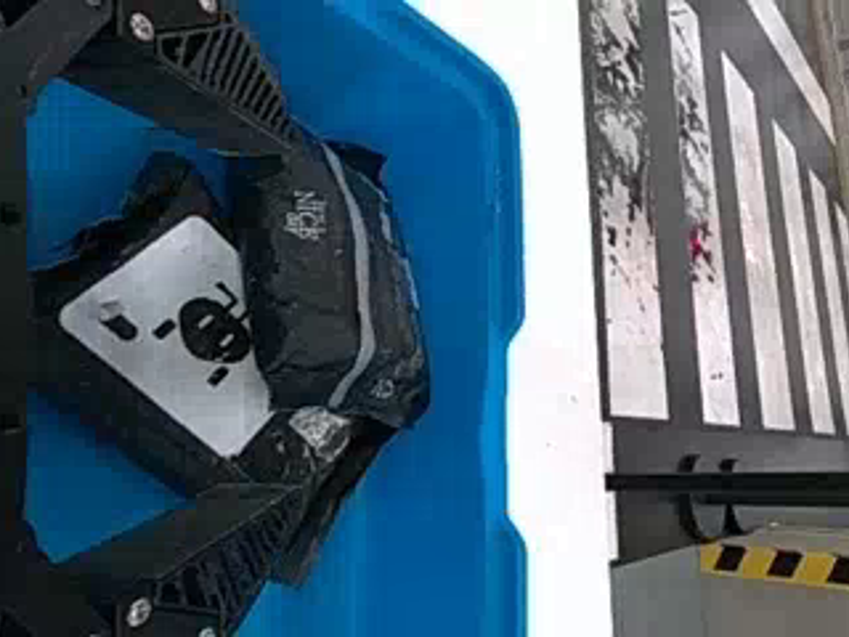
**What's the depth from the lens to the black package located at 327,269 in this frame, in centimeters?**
around 20.5 cm

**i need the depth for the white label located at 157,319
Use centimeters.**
around 18.1 cm

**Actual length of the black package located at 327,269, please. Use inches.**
around 4.2 in

